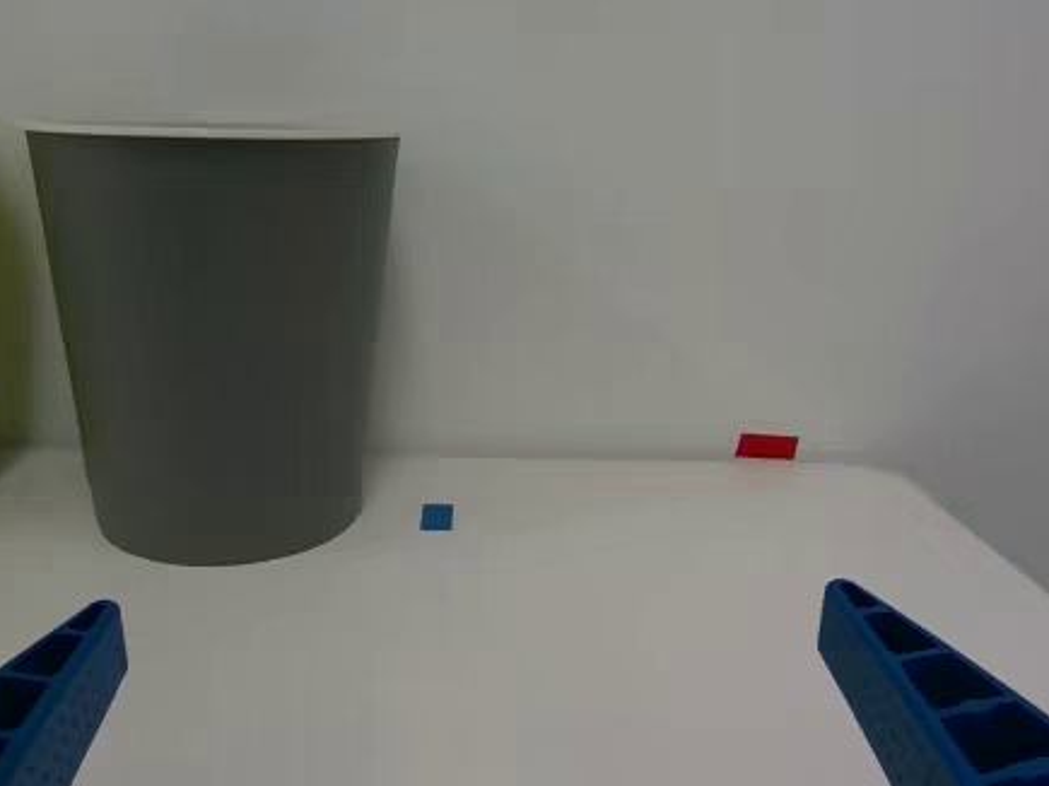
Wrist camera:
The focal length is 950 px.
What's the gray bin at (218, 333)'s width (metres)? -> approx. 0.164 metres
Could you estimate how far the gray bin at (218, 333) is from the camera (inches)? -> approx. 18.5 inches
